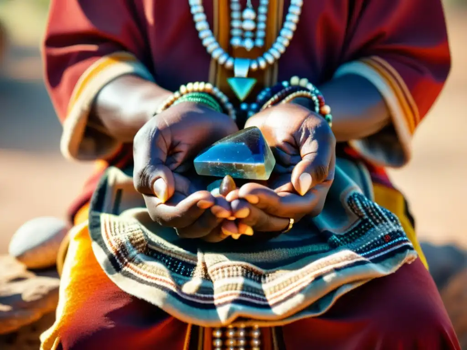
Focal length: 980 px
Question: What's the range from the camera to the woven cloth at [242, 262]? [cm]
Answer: 91 cm.

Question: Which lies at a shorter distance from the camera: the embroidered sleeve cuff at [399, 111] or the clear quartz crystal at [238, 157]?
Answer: The clear quartz crystal.

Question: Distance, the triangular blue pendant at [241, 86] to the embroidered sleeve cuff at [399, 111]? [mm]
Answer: 178 mm.

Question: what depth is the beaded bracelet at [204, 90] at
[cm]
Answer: 104 cm.

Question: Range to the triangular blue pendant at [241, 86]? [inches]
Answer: 43 in.

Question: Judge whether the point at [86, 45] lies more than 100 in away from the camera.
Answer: Nope.

